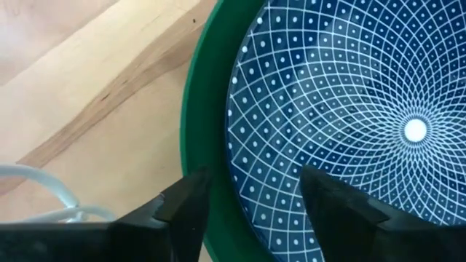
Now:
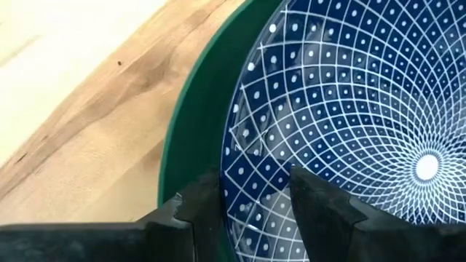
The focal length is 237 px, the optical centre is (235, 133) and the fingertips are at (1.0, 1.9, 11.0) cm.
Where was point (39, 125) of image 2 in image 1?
[122, 70]
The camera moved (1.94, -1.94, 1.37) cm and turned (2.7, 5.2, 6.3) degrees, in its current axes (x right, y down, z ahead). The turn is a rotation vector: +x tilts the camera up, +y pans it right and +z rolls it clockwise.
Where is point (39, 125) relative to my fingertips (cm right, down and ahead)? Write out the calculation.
In image 1: (122, 70)
Lens distortion: small
With the camera's turn undone = (122, 70) rotated by (-2.7, -5.2, -6.3) degrees = (90, 93)
Disparity in x = 90 − 39 = 51 px
Pixels from centre = 90 − 235 = -145 px
Depth = (focal length × move right − pixels from centre × move ahead) / disparity = (237 × 1.94 − (-145) × 1.37) / 51 = (459.78 − (-198.65)) / 51 = 658.43 / 51 = 12.9 cm
Right of the camera = (x − centre x) × depth / focal length = (39 − 235) × 12.9 / 237 = -10.7 cm
Down from the camera = (y − centre y) × depth / focal length = (125 − 133) × 12.9 / 237 = -0.4 cm
Offset = (right, down, depth) − fingertips = (-10.7, -0.4, 12.9) − (1.0, 1.9, 11.0) = (-11.7, -2.3, 1.9) cm
Is that point where the fingertips would close? no
